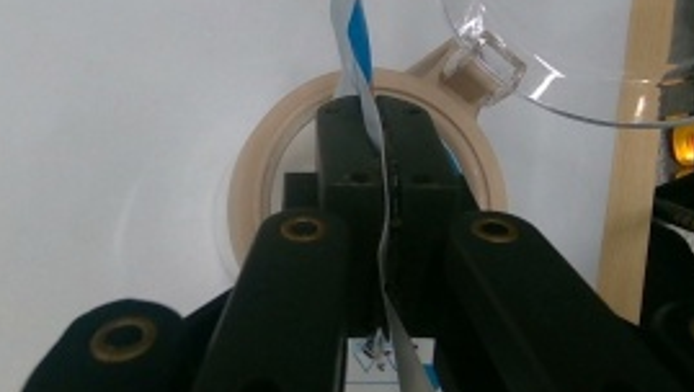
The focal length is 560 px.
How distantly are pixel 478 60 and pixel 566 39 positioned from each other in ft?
0.563

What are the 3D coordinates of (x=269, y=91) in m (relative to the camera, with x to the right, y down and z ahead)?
(-0.034, -0.046, 0.244)

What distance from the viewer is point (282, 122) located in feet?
0.488

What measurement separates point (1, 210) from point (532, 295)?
0.209m

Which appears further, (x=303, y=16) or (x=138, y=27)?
(x=303, y=16)

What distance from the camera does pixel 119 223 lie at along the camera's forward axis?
8.71 inches

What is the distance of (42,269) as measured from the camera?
21.2 cm

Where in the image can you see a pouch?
(352,42)

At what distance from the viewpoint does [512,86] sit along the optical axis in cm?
15.3

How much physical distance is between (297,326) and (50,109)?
19.7 centimetres

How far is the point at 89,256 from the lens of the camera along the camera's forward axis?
21.7 centimetres

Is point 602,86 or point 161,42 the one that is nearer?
point 602,86

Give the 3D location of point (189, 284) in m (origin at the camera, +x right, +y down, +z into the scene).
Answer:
(-0.064, 0.036, 0.227)

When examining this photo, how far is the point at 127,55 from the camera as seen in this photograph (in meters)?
0.228

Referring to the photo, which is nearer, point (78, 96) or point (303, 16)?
point (78, 96)

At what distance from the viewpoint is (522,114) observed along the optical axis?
0.282m

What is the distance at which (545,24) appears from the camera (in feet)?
0.957

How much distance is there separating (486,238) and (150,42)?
196 mm
